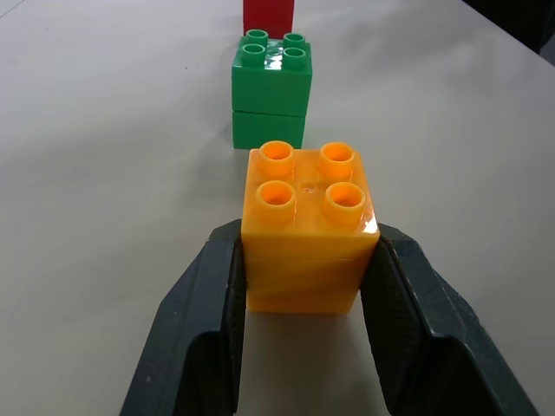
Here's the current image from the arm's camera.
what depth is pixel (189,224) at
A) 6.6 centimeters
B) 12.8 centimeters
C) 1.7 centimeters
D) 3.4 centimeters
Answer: B)
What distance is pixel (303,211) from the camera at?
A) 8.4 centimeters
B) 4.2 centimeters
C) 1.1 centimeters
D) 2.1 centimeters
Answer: A)
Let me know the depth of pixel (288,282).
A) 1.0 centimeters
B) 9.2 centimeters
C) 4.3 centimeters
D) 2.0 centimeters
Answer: B)
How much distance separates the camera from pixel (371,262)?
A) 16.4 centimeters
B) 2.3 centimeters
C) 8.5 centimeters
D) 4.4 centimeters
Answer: C)
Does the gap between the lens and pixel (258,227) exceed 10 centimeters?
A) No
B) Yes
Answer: A)
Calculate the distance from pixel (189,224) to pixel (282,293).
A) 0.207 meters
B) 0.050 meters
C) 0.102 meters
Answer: B)
